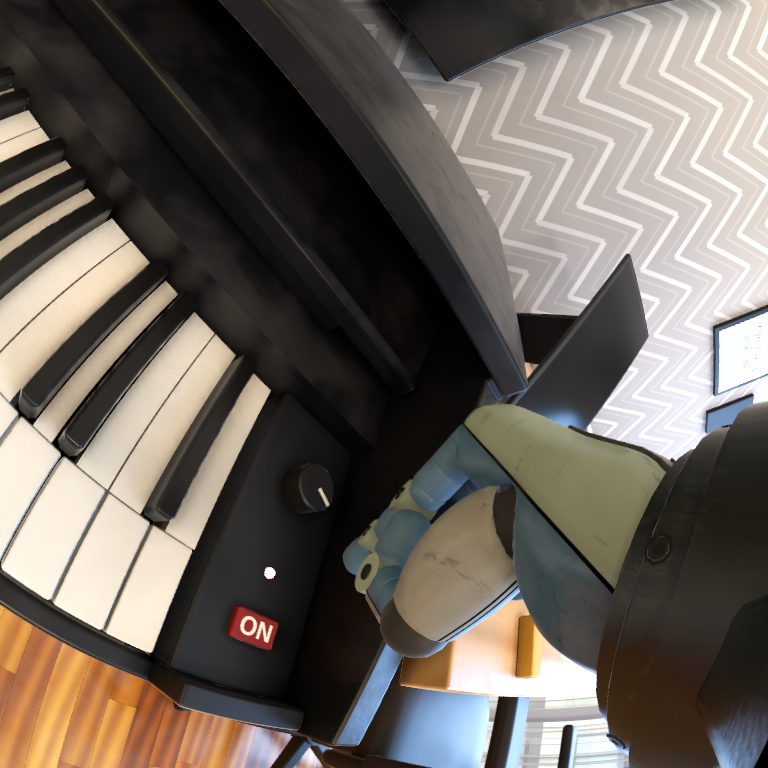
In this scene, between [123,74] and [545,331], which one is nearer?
[123,74]

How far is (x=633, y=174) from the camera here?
36.8cm

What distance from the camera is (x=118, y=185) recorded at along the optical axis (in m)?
0.14

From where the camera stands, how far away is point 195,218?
0.17 metres

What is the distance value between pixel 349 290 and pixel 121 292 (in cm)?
13.4

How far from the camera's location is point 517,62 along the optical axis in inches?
12.29

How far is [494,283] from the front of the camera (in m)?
0.24

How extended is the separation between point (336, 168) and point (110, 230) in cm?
15.3

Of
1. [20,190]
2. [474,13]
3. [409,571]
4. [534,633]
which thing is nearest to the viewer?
[409,571]

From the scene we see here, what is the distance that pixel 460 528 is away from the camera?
0.07 m

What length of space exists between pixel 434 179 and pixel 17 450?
0.25 metres

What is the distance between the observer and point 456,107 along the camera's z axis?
36.9 centimetres

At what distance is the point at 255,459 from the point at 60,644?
733 millimetres

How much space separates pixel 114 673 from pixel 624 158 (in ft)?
3.96

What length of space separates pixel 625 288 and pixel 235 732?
114.9 cm

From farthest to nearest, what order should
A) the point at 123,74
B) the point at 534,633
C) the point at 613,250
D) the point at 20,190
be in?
1. the point at 613,250
2. the point at 534,633
3. the point at 123,74
4. the point at 20,190

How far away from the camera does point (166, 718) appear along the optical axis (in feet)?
1.62

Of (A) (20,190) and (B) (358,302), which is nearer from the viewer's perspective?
(A) (20,190)

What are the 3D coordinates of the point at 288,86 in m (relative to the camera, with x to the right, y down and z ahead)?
(-0.067, -0.209, 0.205)

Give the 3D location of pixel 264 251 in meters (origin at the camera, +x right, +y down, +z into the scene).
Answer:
(-0.069, -0.077, 0.204)

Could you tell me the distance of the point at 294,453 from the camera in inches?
8.22

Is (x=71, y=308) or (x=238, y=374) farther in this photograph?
(x=238, y=374)

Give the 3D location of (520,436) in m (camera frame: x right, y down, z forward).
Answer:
(0.032, 0.012, 0.084)
